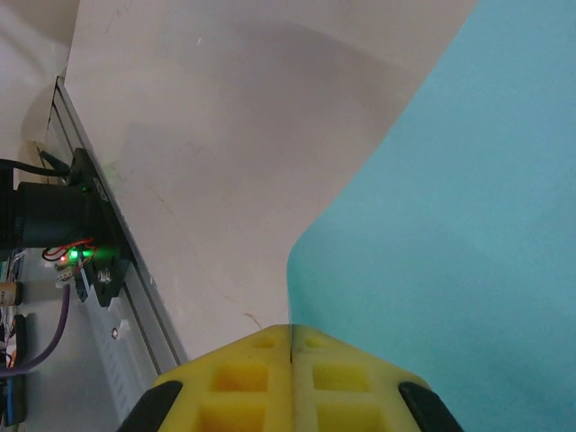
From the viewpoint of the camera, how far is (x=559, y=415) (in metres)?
0.09

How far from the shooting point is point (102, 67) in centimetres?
39.0

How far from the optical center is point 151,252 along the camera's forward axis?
272 mm

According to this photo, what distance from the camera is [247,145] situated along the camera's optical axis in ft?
0.62

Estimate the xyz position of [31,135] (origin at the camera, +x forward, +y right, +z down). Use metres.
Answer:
(0.572, -0.417, -0.132)

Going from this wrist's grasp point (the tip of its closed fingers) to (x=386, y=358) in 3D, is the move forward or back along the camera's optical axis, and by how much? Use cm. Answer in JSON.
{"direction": "forward", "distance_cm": 3.1}

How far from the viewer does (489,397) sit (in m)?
0.10

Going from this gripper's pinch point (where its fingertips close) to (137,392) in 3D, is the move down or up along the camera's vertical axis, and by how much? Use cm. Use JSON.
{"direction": "down", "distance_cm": 10.7}

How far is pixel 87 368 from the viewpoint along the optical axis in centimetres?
37.8

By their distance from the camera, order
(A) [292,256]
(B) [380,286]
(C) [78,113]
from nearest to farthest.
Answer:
1. (B) [380,286]
2. (A) [292,256]
3. (C) [78,113]

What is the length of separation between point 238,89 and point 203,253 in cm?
9.8

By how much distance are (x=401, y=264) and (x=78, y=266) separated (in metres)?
0.34

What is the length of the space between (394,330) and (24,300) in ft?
2.53

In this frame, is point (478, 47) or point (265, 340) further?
point (478, 47)

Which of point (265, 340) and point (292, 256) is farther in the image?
point (292, 256)

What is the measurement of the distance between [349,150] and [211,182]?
0.334 ft

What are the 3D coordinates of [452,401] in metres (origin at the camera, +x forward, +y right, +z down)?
(0.107, 0.051, 0.057)

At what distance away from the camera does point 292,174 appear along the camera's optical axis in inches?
6.46

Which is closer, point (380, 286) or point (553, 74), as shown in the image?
point (553, 74)

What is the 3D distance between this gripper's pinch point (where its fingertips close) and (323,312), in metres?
0.06

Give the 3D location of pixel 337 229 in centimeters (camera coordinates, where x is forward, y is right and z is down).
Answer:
(14.3, 2.1, 0.6)

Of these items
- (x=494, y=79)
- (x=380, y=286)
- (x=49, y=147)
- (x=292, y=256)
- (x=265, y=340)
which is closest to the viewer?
(x=265, y=340)

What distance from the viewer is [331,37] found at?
150mm

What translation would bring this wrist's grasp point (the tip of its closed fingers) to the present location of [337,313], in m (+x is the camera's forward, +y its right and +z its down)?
(0.047, 0.019, 0.005)

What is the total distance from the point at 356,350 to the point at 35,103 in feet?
2.16

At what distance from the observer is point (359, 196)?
13.6cm

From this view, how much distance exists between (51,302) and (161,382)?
1.810ft
